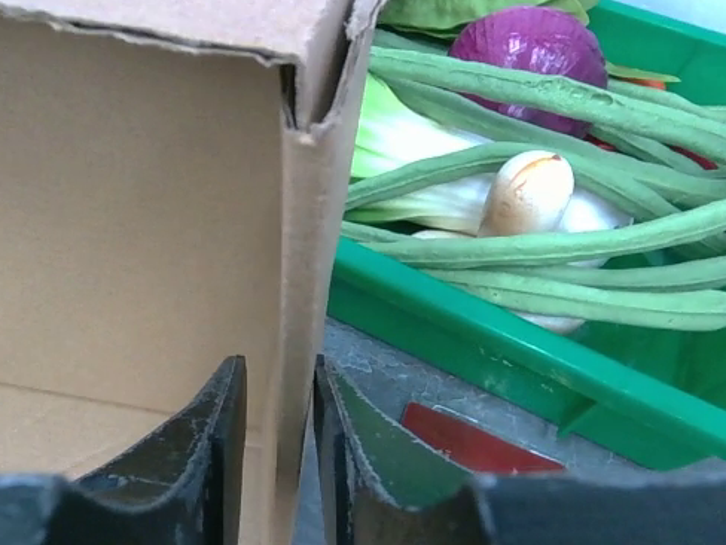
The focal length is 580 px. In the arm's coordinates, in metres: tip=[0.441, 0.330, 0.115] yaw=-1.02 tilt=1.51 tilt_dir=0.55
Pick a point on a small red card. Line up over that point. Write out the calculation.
Small red card: at (472, 448)
Spot straight below the gripper: (277, 373)
Offset right in the image ≈ 0.086 m
Offset up in the image ≈ 0.018 m (measured parallel to the ground, though from here the point appears below the landing spot)
Image right, in the arm's axes = (cos(yaw), sin(yaw)) = (cos(-1.02), sin(-1.02)) = (0.523, -0.852)
Image up, in the arm's axes = (-sin(yaw), cos(yaw)) = (0.852, 0.523)
Move = offset right · image right + offset up · image up = 0.086 · (0.523, -0.852) + 0.018 · (0.852, 0.523) = (0.060, -0.064) m
Target = tip + move = (0.441, 0.330) + (0.060, -0.064) = (0.501, 0.266) m
Length of the move = √(0.060² + (-0.064)²) = 0.088 m
Lined up before moving (within 0.02 m)? 0.088 ≥ 0.02, so no
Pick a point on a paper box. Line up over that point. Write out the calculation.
Paper box: at (82, 148)
Spot straight below the gripper: (277, 373)
Offset right in the image ≈ -0.053 m
Offset up in the image ≈ 0.051 m
Image right, in the arm's axes = (cos(yaw), sin(yaw)) = (cos(-1.02), sin(-1.02)) = (0.523, -0.852)
Image up, in the arm's axes = (-sin(yaw), cos(yaw)) = (0.852, 0.523)
Move = offset right · image right + offset up · image up = -0.053 · (0.523, -0.852) + 0.051 · (0.852, 0.523) = (0.016, 0.072) m
Target = tip + move = (0.441, 0.330) + (0.016, 0.072) = (0.457, 0.402) m
Length of the move = √(0.016² + 0.072²) = 0.074 m
Lined up before moving (within 0.02 m)? 0.074 ≥ 0.02, so no
